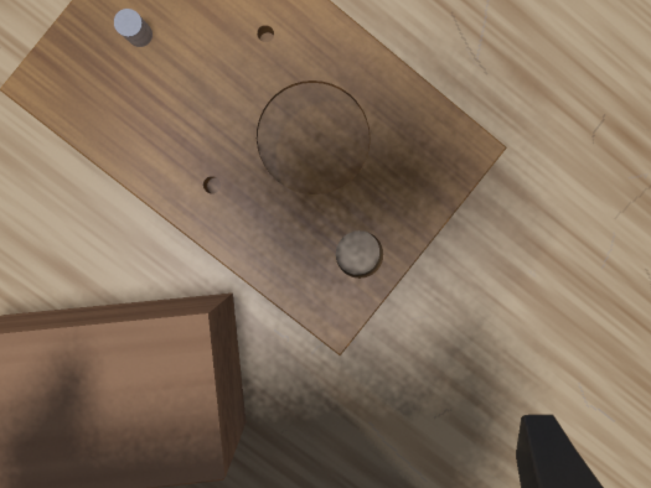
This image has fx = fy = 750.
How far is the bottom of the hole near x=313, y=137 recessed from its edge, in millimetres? 3
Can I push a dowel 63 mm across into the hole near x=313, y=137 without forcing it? No
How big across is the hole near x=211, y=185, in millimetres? 5
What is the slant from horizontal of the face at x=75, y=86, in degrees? 0
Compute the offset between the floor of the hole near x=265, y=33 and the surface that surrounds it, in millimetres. 8
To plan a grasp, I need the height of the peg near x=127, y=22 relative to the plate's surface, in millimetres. 12
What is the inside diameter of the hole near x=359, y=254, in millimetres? 13
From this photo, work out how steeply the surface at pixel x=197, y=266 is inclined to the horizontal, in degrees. 0
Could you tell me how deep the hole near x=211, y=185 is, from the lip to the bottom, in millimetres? 8
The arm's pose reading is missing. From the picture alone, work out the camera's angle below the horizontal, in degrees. 88
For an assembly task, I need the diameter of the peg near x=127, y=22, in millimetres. 7
